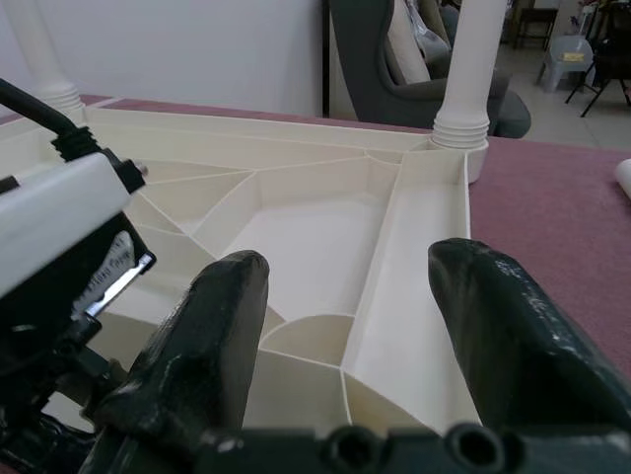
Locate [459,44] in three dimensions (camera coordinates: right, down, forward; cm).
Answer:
(11.8, -15.5, 33.3)

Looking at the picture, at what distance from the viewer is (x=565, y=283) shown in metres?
0.264

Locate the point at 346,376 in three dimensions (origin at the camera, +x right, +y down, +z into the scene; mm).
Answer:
(9, 48, 131)

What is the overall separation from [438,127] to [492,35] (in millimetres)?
81

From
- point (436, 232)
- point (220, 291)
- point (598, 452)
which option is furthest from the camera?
point (436, 232)

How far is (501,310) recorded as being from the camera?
0.067 metres

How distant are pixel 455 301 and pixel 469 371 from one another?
0.014m

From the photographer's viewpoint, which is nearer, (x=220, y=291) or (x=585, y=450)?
(x=585, y=450)

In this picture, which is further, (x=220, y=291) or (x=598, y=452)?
(x=220, y=291)

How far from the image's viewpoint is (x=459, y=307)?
3.28 inches

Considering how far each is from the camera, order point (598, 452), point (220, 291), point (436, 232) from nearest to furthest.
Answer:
1. point (598, 452)
2. point (220, 291)
3. point (436, 232)

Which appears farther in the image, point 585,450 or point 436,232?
point 436,232

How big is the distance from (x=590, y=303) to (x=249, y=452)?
26.7cm

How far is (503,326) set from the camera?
0.215 feet

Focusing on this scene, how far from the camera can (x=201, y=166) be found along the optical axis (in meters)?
0.322

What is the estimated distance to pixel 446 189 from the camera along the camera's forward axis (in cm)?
31.0

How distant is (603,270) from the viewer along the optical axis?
27.8 centimetres

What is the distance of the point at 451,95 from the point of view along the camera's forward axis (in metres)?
0.346

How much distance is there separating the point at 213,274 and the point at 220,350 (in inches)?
0.79

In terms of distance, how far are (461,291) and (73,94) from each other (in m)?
0.556

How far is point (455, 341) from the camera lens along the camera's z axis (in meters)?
0.087

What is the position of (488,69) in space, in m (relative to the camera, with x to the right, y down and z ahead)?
(0.142, -0.134, 0.333)
